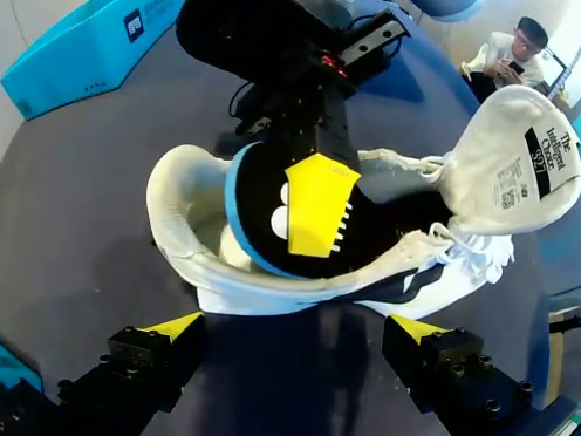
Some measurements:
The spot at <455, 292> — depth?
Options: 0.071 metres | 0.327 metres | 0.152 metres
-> 0.152 metres
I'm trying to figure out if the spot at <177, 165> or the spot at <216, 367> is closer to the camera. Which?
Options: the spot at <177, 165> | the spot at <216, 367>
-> the spot at <177, 165>
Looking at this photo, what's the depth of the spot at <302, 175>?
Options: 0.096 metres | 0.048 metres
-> 0.096 metres
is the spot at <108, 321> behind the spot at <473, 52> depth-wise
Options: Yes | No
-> No
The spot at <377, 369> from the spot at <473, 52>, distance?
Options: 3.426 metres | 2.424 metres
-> 2.424 metres
